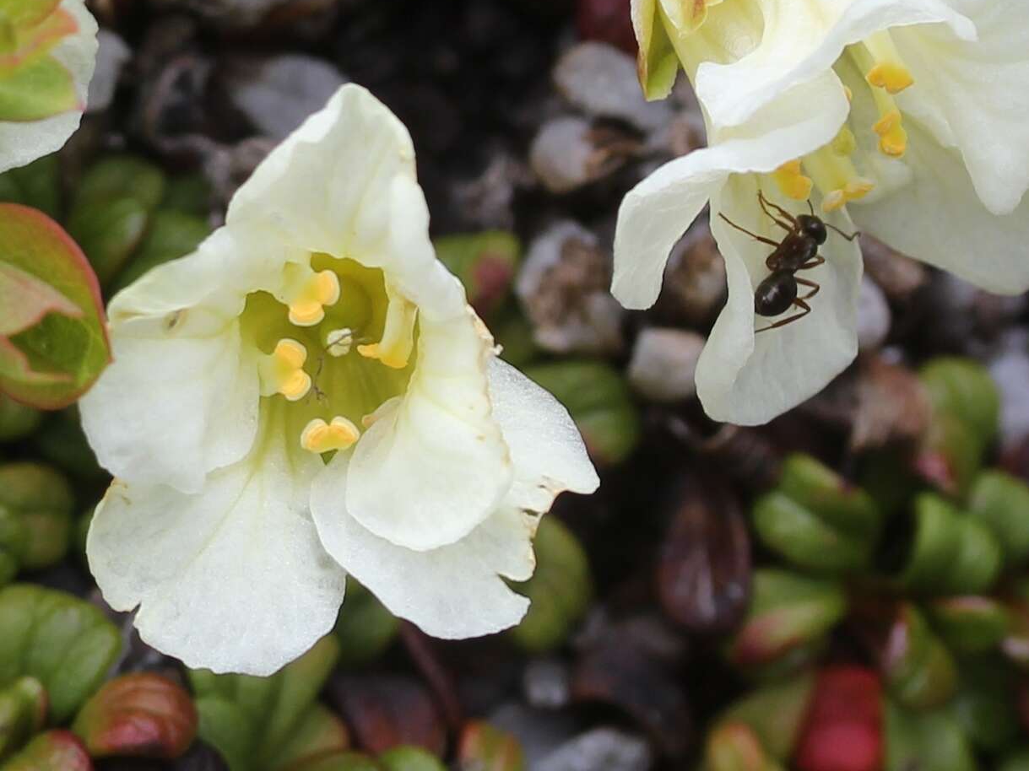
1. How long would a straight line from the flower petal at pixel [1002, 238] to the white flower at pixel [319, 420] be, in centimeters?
2.4 centimetres
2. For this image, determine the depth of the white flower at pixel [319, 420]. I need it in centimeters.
7.7 centimetres
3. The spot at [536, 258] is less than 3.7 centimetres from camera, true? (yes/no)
no
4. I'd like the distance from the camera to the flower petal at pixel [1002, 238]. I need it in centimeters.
8.2 centimetres
